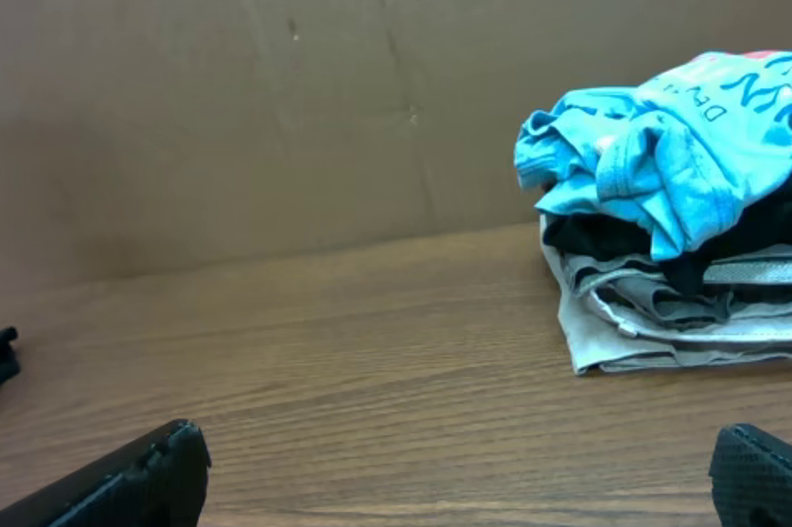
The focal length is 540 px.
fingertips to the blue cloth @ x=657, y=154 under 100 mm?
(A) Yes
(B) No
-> B
